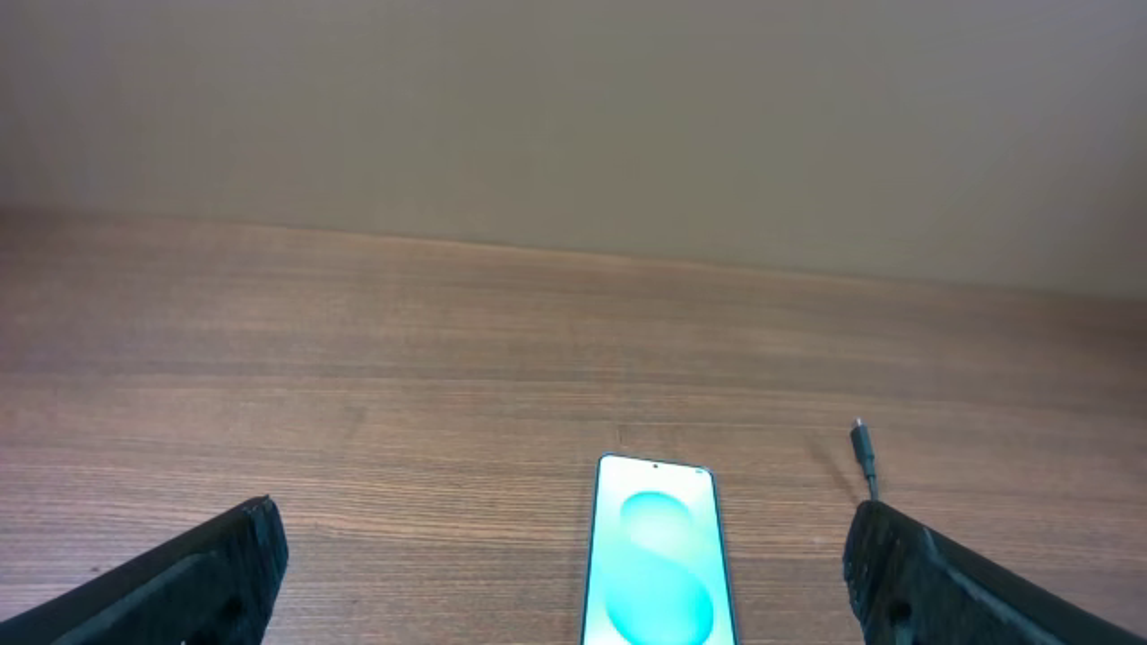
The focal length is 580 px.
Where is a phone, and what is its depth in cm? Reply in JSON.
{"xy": [658, 597], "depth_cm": 27.1}
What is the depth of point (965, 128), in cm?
58.4
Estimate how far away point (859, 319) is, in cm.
56.3
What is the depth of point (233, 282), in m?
0.492
